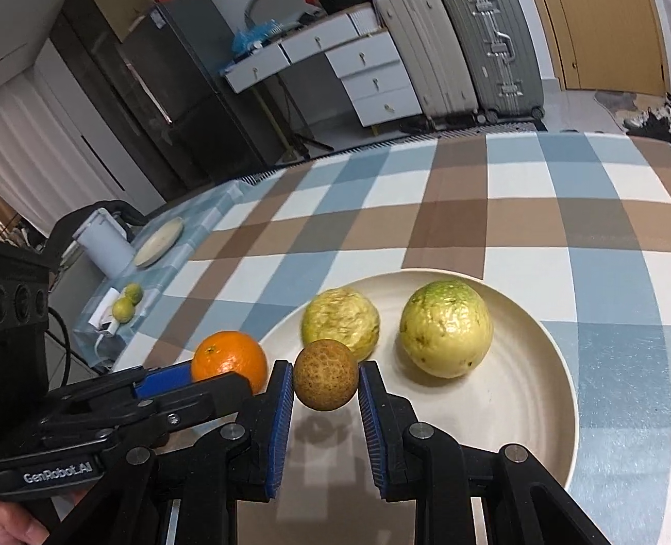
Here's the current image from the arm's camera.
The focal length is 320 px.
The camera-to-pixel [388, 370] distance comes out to 18.1 centimetres.
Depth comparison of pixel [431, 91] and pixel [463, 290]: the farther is pixel [431, 91].
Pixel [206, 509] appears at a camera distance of 4.2 centimetres.
